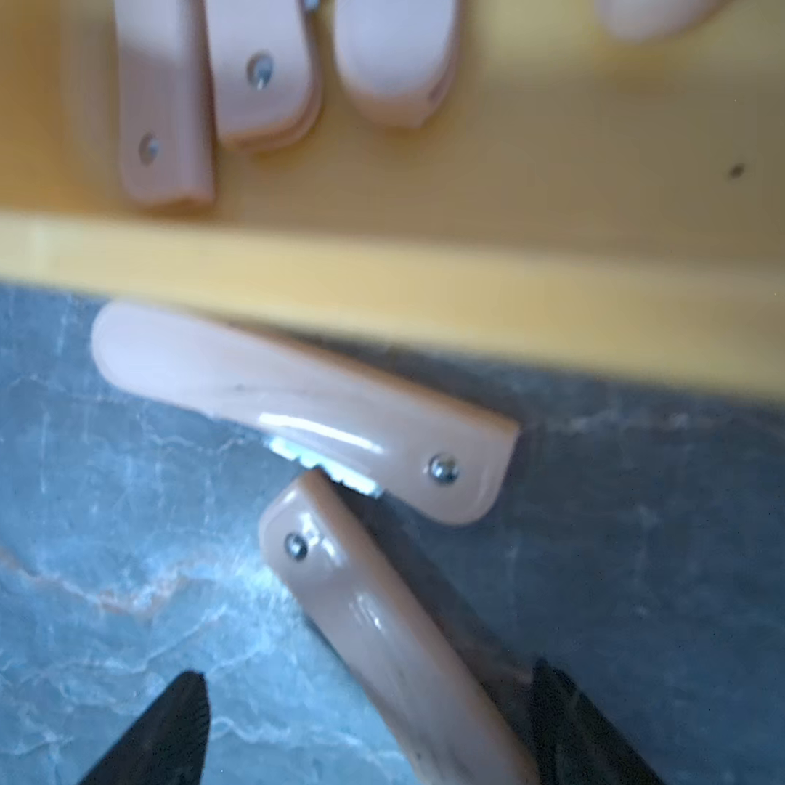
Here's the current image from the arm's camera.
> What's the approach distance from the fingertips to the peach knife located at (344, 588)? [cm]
Something like 1.6 centimetres.
